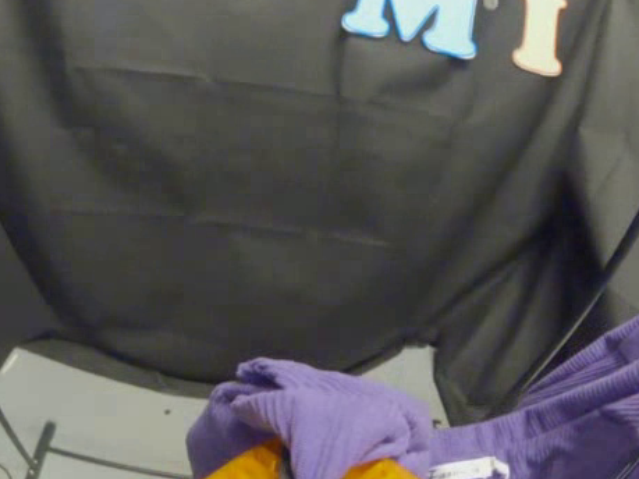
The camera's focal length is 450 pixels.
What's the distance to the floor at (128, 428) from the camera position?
99.3 cm.

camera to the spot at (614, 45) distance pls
107.8 cm.

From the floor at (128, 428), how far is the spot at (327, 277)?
73.3 cm.

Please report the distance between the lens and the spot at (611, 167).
107.3 cm.

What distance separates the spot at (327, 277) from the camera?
126.5 cm.

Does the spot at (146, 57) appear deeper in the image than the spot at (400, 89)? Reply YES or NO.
NO.

